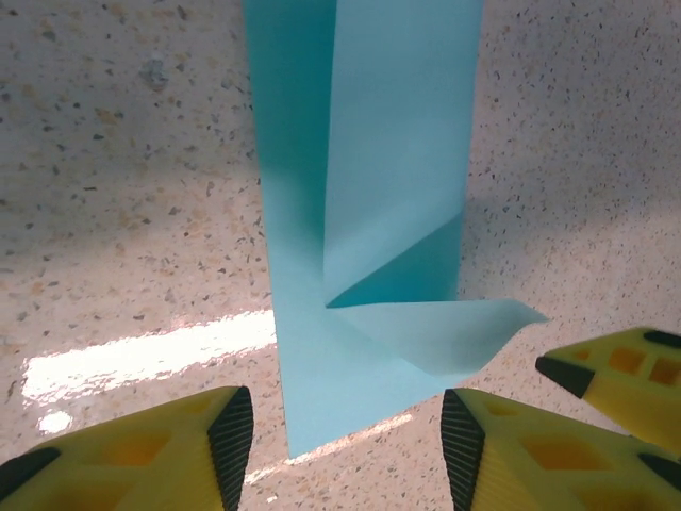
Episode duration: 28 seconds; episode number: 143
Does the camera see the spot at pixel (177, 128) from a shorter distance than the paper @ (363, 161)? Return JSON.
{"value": true}

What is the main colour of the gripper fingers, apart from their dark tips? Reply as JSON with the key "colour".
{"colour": "yellow"}

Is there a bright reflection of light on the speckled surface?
Yes, there is.

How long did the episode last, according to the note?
The episode lasted 28 seconds.

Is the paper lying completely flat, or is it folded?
It is folded.

